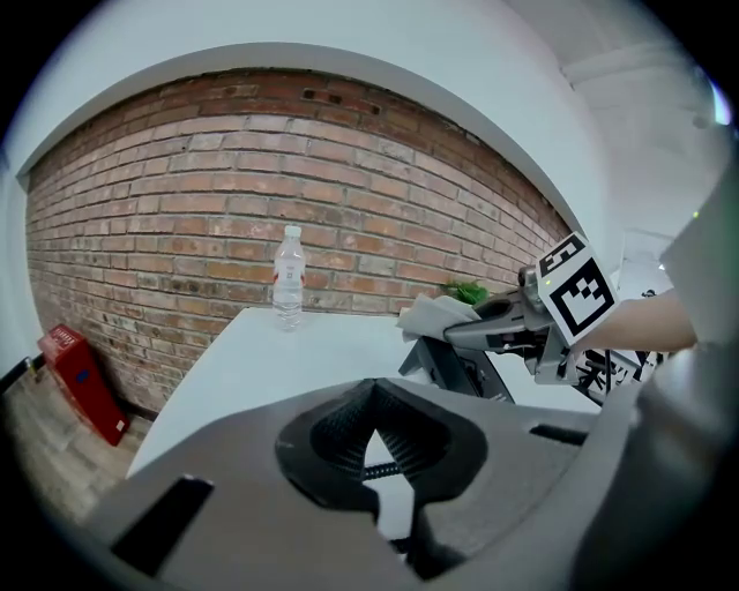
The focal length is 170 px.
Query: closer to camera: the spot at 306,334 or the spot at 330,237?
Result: Pretty sure it's the spot at 306,334.
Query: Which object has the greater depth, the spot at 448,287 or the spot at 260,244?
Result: The spot at 448,287 is further away.
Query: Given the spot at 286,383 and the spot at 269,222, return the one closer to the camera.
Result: The spot at 286,383, I think.
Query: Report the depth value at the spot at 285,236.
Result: Around 12.6 inches.
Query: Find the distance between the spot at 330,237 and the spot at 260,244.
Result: Looks like 7.5 inches.
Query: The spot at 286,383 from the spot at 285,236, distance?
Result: approx 10.7 inches
